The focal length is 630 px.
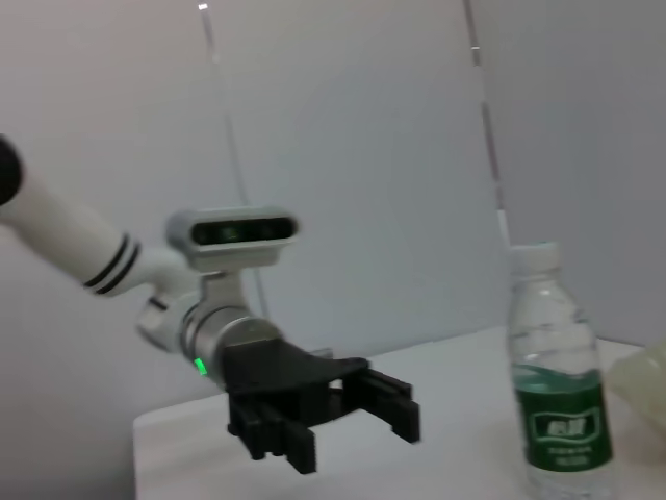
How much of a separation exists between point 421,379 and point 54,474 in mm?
483

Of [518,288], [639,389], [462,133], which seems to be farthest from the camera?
[462,133]

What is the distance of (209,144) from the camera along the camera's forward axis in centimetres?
85.4

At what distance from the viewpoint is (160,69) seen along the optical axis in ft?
2.730

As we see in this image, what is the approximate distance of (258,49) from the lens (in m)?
0.868

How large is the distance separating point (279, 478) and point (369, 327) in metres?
0.408

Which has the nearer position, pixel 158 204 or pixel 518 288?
pixel 518 288

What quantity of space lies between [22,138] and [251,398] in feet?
1.858

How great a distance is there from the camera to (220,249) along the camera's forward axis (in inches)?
18.87

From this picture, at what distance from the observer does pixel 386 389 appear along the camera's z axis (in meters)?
0.420

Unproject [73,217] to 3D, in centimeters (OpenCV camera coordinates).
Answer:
(-21.7, -2.8, 51.6)

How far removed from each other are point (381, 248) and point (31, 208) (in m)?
0.537

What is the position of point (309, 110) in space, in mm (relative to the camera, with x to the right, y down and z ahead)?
(-43, -198, 890)

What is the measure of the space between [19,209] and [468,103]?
2.213ft

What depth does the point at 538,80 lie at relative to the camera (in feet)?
2.753

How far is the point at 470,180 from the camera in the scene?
0.968 metres

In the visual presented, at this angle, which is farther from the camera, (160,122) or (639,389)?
(160,122)

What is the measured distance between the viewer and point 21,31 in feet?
2.571

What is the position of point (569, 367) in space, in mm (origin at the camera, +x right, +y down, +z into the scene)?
(148, 74, 408)

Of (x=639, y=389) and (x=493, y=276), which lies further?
(x=493, y=276)

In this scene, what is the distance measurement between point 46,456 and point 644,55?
847mm

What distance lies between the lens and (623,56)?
0.699 meters

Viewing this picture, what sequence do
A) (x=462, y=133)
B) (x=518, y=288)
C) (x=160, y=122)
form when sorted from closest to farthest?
(x=518, y=288), (x=160, y=122), (x=462, y=133)
